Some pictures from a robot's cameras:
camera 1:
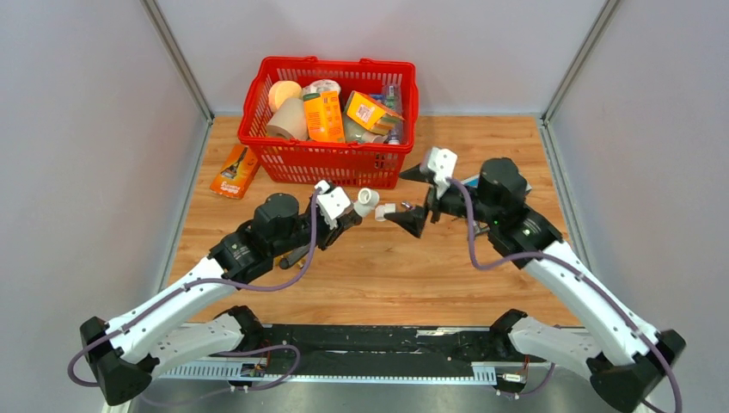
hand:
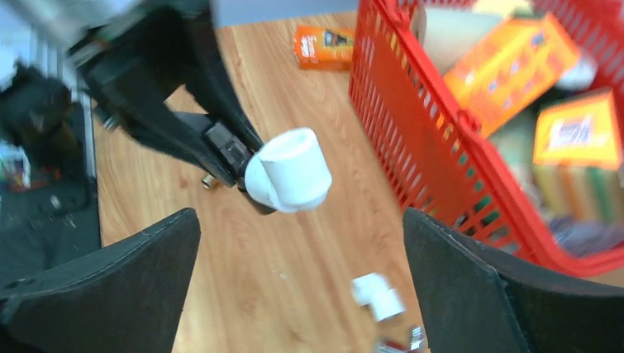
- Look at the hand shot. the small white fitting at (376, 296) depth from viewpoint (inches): 17.0
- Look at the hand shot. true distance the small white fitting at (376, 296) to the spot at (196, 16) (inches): 14.4
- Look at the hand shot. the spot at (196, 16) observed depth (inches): 7.1
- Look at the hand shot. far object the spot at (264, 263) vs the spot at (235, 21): spot at (235, 21)
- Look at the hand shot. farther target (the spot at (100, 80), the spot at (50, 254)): spot at (50, 254)
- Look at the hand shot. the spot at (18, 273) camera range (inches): 16.2
